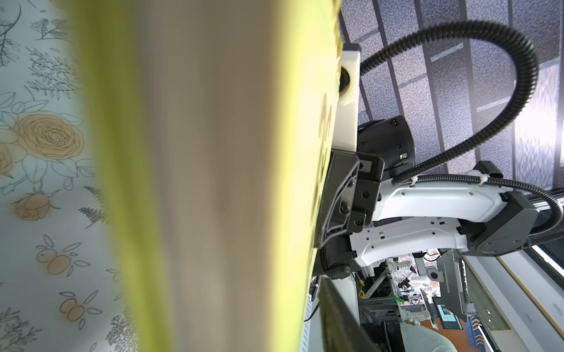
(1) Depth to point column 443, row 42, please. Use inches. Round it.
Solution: About 20 in.
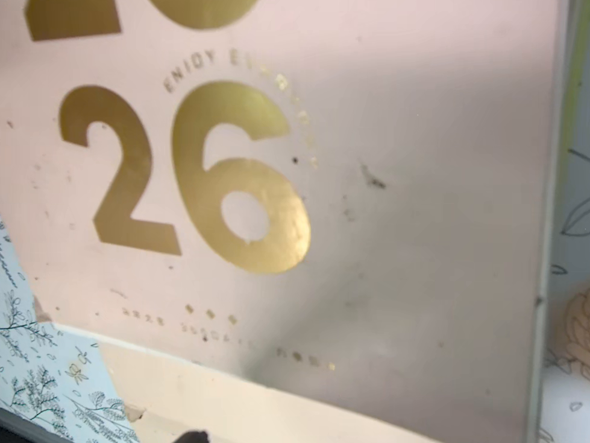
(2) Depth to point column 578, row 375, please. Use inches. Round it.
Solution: About 4 in.
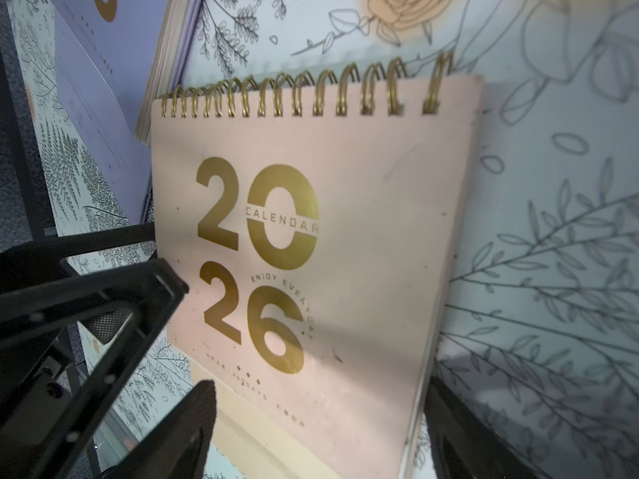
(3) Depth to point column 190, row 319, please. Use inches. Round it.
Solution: About 6 in.
